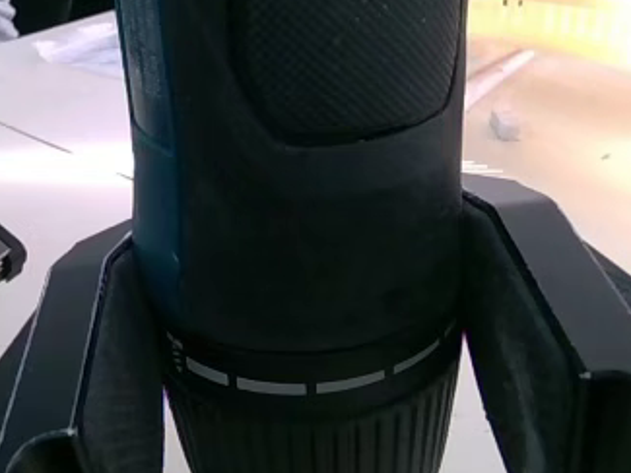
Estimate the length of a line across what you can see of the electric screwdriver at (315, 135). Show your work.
True size: about 3.3 cm
Endpoints: (132, 135), (461, 135)
Apparent size = 461 - 132 = 329 px
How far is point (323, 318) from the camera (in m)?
0.075
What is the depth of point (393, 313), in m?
0.077
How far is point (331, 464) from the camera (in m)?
0.084
